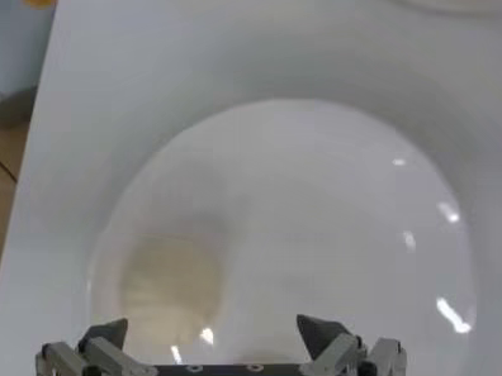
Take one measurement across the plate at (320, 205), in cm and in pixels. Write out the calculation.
True size ≈ 29.4 cm
Opposite edges: (117, 207), (471, 281)
Size in pixels = √((471 - 117)² + (281 - 207)²) = 362 px
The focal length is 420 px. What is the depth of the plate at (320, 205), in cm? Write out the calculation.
Distance from the camera = focal length · true size / size in pixels = 420 · 29.4 / 362 = 34.1 cm
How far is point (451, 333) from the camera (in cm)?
35.2
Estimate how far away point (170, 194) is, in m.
0.315
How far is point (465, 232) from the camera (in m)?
0.337
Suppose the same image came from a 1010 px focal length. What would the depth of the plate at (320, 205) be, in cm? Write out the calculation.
Distance from the camera = focal length · true size / size in pixels = 1010 · 29.4 / 362 = 82.0 cm
